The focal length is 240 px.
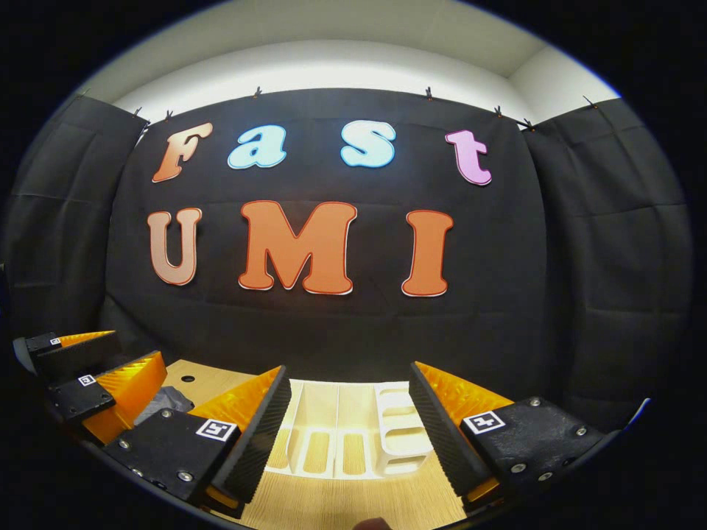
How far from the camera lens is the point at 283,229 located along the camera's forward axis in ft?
2.28

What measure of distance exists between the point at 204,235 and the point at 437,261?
788 millimetres

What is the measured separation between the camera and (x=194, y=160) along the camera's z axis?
66.5cm

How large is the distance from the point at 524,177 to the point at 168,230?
1.47 meters

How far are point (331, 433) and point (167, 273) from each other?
2.624ft

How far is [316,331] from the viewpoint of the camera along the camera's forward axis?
2.357ft

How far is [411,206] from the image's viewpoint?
28.32 inches

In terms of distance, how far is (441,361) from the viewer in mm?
746

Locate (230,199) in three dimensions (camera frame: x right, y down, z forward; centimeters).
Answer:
(-41.2, -25.6, 68.6)

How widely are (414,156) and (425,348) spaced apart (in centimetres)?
75.5

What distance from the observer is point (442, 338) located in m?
0.74

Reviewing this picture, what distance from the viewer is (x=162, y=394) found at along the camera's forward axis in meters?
0.40

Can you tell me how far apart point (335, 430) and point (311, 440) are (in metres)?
0.07

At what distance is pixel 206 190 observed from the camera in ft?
2.22

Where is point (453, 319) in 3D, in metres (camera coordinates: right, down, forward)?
(0.347, 0.212, 0.741)

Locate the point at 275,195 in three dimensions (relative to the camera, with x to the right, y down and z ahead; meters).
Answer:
(-0.249, -0.256, 0.696)

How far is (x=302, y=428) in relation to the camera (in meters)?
0.43

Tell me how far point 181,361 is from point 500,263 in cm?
135.2
